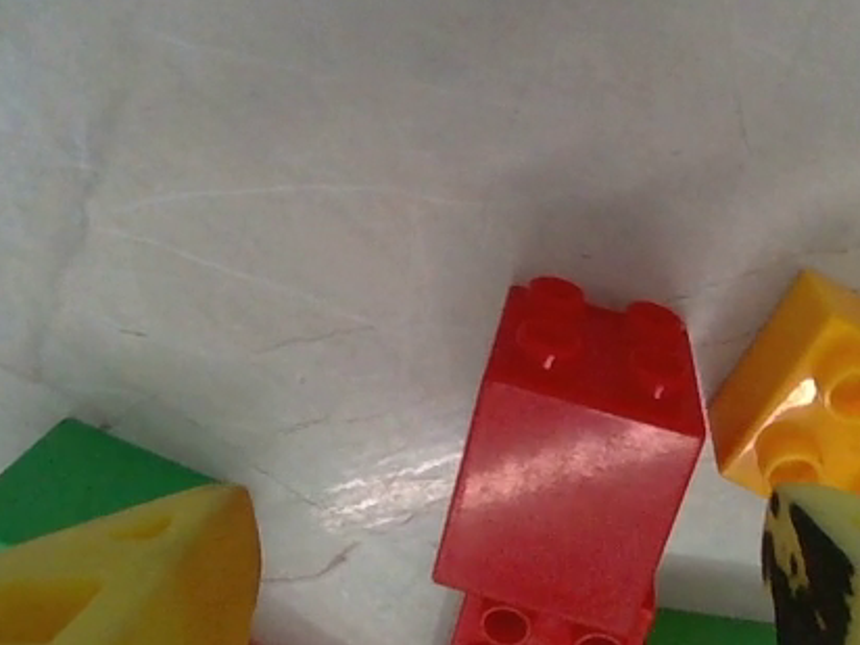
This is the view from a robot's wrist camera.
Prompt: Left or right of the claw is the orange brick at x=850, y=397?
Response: Right.

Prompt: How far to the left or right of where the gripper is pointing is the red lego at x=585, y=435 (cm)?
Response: Right: 1.1 cm.

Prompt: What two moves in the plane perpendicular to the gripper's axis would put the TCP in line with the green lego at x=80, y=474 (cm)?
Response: Left: 7.9 cm; down: 3.7 cm.

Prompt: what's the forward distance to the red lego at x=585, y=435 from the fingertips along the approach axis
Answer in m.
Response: 0.020 m.

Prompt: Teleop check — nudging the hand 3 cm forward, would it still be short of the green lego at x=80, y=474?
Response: Yes.

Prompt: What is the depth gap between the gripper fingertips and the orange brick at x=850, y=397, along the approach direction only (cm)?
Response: 2.9 cm.

